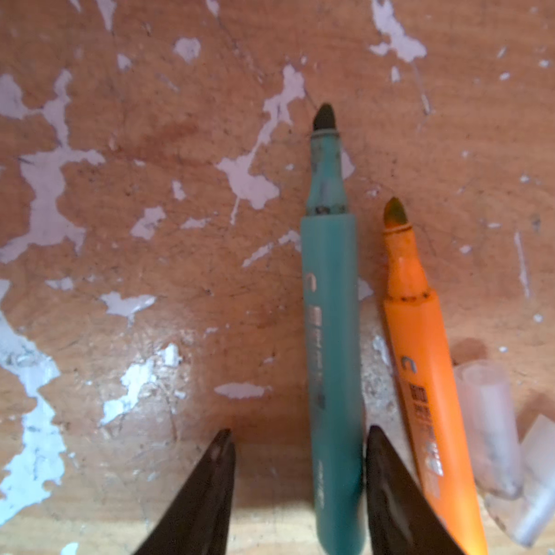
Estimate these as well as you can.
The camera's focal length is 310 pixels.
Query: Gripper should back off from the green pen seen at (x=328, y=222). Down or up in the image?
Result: down
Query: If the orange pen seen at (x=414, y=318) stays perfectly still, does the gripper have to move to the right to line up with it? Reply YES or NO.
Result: YES
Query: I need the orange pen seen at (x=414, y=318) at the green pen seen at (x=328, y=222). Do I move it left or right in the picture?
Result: left
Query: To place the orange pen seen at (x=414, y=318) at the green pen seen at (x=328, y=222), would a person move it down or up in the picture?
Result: up
